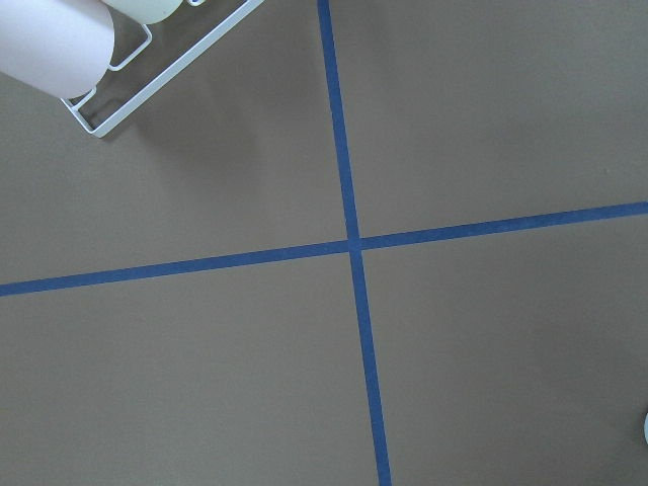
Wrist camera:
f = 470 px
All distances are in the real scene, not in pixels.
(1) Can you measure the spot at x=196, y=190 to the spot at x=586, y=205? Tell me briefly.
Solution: My estimate is 31.6 cm.
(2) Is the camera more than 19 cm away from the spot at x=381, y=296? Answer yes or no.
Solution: yes
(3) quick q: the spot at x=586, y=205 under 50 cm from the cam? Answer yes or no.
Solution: yes
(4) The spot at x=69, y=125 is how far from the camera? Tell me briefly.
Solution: 40.8 cm.
